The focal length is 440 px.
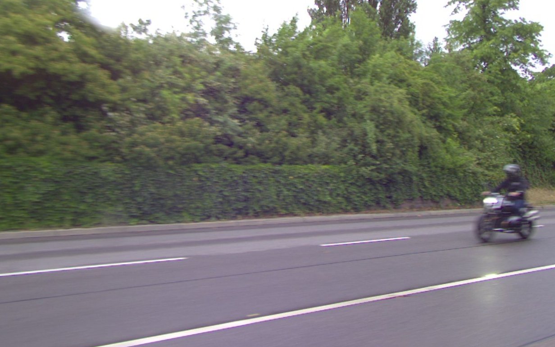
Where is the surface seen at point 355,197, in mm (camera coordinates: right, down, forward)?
(2589, 752, 15116)

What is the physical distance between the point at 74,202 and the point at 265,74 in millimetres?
9591

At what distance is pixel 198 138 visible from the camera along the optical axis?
1239 centimetres

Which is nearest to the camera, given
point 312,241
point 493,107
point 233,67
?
point 312,241

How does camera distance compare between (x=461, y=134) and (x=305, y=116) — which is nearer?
(x=305, y=116)

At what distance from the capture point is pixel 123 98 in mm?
11640

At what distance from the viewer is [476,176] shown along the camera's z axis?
19.2 metres

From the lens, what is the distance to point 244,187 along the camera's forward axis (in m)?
12.8

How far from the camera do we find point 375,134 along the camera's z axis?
50.6 feet

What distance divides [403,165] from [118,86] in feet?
33.0

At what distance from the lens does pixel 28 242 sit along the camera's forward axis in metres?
7.86

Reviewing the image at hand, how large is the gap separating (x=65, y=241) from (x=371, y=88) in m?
11.5

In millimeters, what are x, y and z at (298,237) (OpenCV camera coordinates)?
(444, 1322, 9679)

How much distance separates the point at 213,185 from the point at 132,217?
8.02 feet

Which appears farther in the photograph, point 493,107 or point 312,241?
point 493,107

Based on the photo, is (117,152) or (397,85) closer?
(117,152)

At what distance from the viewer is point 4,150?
30.7 feet

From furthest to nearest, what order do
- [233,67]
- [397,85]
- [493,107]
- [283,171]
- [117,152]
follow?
[493,107]
[397,85]
[233,67]
[283,171]
[117,152]

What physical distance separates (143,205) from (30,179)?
2.58 metres

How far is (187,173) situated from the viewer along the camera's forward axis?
38.5ft

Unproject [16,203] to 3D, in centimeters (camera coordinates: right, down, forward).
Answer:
(-570, 63, 927)

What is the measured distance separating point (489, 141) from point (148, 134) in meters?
16.0

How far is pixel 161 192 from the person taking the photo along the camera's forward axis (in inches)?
441
